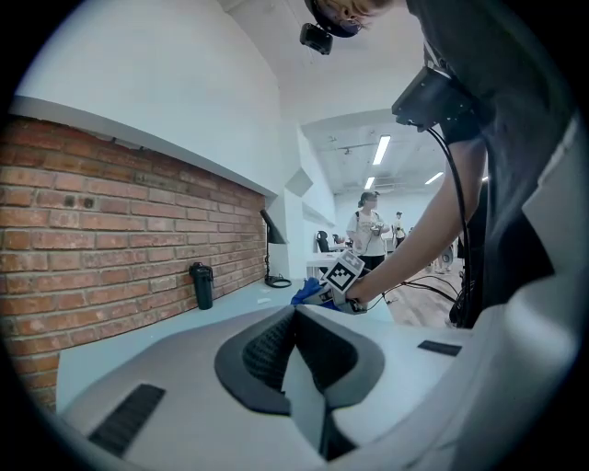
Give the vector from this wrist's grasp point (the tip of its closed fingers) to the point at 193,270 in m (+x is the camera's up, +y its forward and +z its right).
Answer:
(-0.101, 0.404, -0.447)

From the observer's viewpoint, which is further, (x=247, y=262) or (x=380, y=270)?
(x=247, y=262)

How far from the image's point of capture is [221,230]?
728 millimetres

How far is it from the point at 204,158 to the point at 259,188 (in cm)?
44.7

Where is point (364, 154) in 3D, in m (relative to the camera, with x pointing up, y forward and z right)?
(2.073, 3.021, 1.770)

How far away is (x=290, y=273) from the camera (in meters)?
1.097

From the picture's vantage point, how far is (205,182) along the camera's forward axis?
0.630 meters

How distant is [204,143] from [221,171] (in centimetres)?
16.6

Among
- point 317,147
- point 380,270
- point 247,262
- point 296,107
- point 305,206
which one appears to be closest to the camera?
point 380,270

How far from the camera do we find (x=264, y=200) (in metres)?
1.157

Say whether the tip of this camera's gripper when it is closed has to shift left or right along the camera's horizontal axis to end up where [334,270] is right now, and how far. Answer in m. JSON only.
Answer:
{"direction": "right", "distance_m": 0.085}

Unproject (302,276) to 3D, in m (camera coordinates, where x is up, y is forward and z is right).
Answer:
(-0.398, 1.308, 0.069)

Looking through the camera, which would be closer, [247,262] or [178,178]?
[178,178]

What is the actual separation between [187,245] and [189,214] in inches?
5.55

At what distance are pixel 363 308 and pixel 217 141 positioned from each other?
0.879 m

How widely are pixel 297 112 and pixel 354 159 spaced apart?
2.793 m

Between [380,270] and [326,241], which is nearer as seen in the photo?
[380,270]

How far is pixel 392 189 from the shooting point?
14.129 feet

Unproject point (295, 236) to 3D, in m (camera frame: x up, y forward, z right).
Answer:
(-0.013, 1.247, 0.006)

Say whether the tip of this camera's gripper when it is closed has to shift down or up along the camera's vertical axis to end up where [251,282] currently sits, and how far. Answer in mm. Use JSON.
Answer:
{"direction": "down", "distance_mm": 285}

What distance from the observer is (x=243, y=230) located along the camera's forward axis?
90.3 cm

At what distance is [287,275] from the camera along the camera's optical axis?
1.093 m

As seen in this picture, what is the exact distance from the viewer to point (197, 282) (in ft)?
1.702

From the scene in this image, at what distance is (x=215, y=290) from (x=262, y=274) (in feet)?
1.479

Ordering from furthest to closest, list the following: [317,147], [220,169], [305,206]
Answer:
[317,147] > [305,206] > [220,169]

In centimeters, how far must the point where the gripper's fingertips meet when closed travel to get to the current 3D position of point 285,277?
103.2

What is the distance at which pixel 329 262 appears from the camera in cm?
165.9
